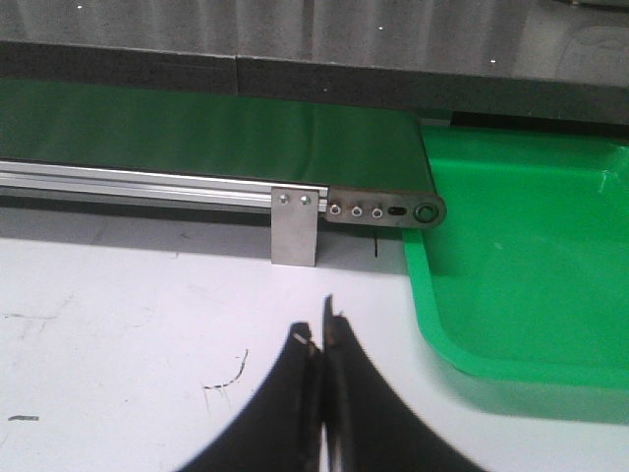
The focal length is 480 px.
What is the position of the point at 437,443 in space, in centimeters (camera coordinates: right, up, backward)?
(1.7, -3.0, -6.7)

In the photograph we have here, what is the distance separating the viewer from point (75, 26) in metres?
0.54

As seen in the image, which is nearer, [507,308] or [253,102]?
[507,308]

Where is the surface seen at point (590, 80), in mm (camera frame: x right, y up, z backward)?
(269, 139, -470)

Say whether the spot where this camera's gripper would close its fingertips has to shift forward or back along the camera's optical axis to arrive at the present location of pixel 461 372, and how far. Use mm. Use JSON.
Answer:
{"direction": "forward", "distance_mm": 146}

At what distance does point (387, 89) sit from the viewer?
1.586ft

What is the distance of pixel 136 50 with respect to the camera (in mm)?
477

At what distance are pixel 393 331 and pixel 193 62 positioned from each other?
0.33 m

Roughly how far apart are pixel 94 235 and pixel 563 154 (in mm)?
458

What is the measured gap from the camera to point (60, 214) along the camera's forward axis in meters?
0.40

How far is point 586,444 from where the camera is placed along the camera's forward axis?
258 mm

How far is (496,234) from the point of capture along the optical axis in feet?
1.35

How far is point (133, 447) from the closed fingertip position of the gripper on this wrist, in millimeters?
178

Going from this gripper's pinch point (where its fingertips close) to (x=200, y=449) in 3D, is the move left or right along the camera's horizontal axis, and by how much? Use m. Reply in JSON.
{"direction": "left", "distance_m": 0.059}

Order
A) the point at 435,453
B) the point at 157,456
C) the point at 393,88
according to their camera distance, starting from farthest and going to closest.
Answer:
the point at 393,88, the point at 157,456, the point at 435,453

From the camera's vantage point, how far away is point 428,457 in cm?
6.3

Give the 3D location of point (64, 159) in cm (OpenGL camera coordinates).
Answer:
(-17.2, 4.5, -34.0)

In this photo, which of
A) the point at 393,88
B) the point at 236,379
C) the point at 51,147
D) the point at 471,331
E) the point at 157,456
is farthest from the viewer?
the point at 393,88

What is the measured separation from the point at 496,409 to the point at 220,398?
0.15 metres

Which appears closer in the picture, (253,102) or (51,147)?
(51,147)

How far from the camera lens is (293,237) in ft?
1.15

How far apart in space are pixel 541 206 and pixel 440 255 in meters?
0.14

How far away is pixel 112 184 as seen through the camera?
33.8cm

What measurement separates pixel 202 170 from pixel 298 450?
29.0 cm

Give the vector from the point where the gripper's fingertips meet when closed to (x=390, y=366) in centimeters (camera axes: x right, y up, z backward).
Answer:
(4.5, -5.4, -17.7)

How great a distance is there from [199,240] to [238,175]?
78mm

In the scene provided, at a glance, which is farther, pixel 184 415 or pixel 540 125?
pixel 540 125
